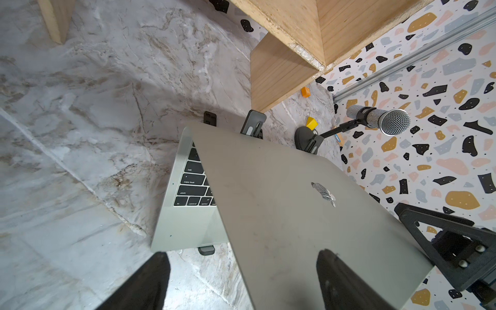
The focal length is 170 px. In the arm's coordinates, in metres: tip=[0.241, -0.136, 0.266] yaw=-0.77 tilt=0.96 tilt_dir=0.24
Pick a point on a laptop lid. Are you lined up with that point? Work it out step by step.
Laptop lid: pixel (281, 222)
Where the gripper would land if lowered straight down: (245, 260)
Offset right in the image ≈ 0.044 m
Offset up in the image ≈ 0.018 m
Image right, in the arm's axes = (cos(yaw), sin(yaw)) = (cos(-0.77), sin(-0.77)) = (0.718, -0.696)
Image up, in the arm's axes = (-sin(yaw), cos(yaw)) = (0.696, 0.718)
Move = offset right * image right + offset up * image up = 0.044 * (0.718, -0.696) + 0.018 * (0.696, 0.718) = (0.044, -0.018) m
New position = tip + move = (0.241, -0.136) + (0.044, -0.018) = (0.285, -0.154) m
Distance to move = sqrt(0.044^2 + (-0.018)^2) = 0.048 m
Lined up (within 0.02 m)? 0.048 >= 0.02, so no
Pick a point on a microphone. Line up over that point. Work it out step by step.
Microphone: pixel (391, 121)
Where the gripper would land if lowered straight down: (245, 260)
Offset right in the image ≈ 0.362 m
Offset up in the image ≈ 0.195 m
Image right, in the arm's axes = (cos(yaw), sin(yaw)) = (cos(-0.77), sin(-0.77)) = (0.718, -0.696)
Image up, in the arm's axes = (-sin(yaw), cos(yaw)) = (0.696, 0.718)
Move = offset right * image right + offset up * image up = 0.362 * (0.718, -0.696) + 0.195 * (0.696, 0.718) = (0.396, -0.112) m
New position = tip + move = (0.241, -0.136) + (0.396, -0.112) = (0.637, -0.248) m
Distance to move = sqrt(0.396^2 + (-0.112)^2) = 0.412 m
Lined up before moving (within 0.02 m)? 0.412 >= 0.02, so no
